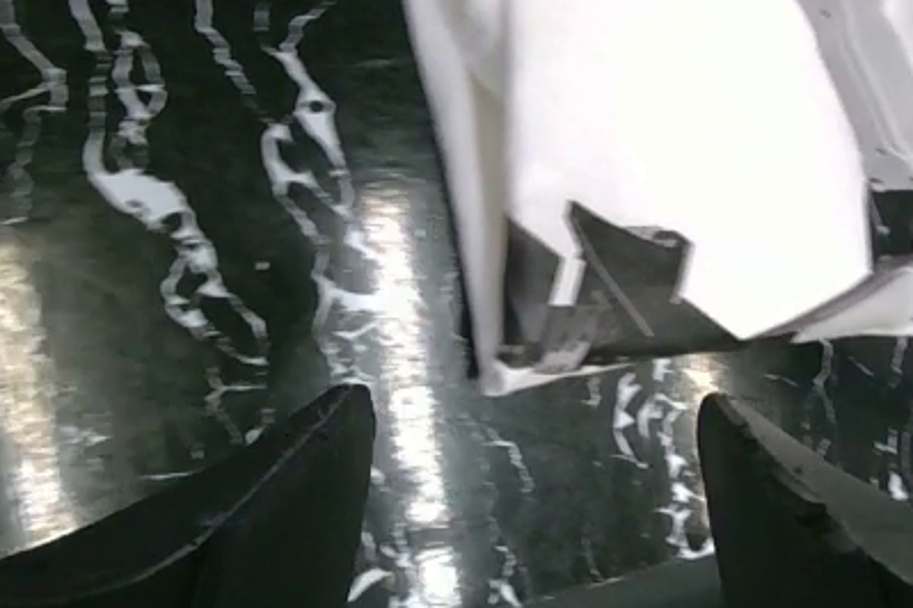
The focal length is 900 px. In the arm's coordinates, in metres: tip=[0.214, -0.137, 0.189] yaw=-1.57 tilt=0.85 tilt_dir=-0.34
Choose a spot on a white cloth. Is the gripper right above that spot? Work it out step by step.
White cloth: pixel (618, 60)
Going straight down, the gripper lands at: (360, 315)
Offset right in the picture: about 0.080 m
Offset up in the picture: about 0.089 m
Picture right, in the arm's axes = (cos(yaw), sin(yaw)) = (cos(-1.57), sin(-1.57)) = (0.001, -1.000)
Picture up, in the arm's axes = (-sin(yaw), cos(yaw)) = (1.000, 0.001)
Move = offset right * picture right + offset up * picture up = 0.080 * (0.001, -1.000) + 0.089 * (1.000, 0.001) = (0.089, -0.080) m
Target = tip + move = (0.214, -0.137) + (0.089, -0.080) = (0.303, -0.217) m
Distance to move = sqrt(0.089^2 + (-0.080)^2) = 0.120 m
Lined up (within 0.02 m)? 0.120 >= 0.02, so no
